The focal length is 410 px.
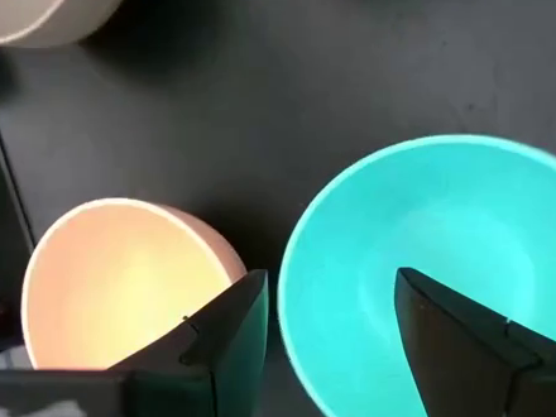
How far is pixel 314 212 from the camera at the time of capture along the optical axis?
18.4cm

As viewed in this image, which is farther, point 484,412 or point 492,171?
point 492,171

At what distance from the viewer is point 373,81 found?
9.36 inches

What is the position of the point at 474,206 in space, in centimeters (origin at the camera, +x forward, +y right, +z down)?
(20.6, 10.1, -0.1)

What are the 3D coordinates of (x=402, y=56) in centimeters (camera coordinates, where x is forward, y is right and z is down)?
(23.1, 7.1, -8.7)

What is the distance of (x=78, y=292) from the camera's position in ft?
0.881

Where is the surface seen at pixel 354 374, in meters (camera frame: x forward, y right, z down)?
(0.205, 0.039, 0.085)

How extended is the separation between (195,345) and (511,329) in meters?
0.054

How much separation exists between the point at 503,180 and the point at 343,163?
9.4cm

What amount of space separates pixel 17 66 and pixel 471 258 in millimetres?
368

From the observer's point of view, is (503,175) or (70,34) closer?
(503,175)

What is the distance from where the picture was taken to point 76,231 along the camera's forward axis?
24.4cm

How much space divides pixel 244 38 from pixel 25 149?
8.32 inches

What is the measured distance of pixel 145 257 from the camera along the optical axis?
28.3 centimetres

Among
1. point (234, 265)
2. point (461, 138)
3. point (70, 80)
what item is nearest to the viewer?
point (461, 138)

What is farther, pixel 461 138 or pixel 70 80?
pixel 70 80

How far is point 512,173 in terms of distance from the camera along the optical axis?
0.559 ft

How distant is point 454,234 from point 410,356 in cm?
14.1

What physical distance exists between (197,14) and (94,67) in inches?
3.70

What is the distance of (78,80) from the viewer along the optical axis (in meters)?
0.316

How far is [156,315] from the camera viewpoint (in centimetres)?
29.0

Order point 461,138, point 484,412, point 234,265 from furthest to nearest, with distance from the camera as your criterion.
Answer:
point 234,265
point 461,138
point 484,412

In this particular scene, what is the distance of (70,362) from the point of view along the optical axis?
26.2 cm
